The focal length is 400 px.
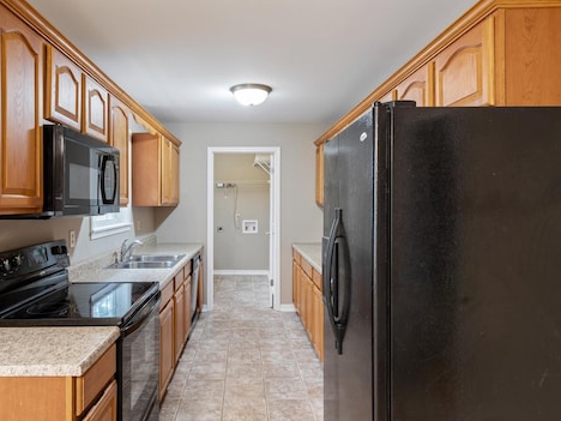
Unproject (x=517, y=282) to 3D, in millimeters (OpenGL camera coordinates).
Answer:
(790, -242, -1395)

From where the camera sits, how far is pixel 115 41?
7.62ft

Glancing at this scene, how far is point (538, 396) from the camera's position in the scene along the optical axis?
1407 millimetres

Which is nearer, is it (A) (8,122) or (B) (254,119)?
(A) (8,122)

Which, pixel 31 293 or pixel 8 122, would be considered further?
pixel 31 293

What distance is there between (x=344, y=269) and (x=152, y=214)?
3.52 meters

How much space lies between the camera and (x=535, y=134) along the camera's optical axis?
1403 mm

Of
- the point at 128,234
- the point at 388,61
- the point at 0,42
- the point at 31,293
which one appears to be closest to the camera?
the point at 0,42

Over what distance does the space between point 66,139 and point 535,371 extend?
1965 millimetres

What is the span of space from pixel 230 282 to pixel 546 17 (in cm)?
597

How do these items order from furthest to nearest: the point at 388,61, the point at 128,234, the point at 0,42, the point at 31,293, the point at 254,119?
1. the point at 254,119
2. the point at 128,234
3. the point at 388,61
4. the point at 31,293
5. the point at 0,42

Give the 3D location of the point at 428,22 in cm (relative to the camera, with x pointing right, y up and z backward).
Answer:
(79, 101, -220)

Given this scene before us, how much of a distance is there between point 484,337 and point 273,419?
62.8 inches

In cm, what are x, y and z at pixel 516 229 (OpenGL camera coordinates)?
(79, -6, -140)

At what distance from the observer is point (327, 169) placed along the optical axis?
219 centimetres

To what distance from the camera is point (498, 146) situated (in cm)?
140

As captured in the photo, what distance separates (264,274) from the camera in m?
7.52

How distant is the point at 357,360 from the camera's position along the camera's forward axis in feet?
5.27

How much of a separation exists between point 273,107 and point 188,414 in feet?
9.46

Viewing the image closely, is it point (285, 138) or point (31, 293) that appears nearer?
point (31, 293)

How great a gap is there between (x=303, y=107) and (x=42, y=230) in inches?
109

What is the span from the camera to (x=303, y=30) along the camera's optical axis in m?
2.25

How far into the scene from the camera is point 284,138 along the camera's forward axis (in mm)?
4965
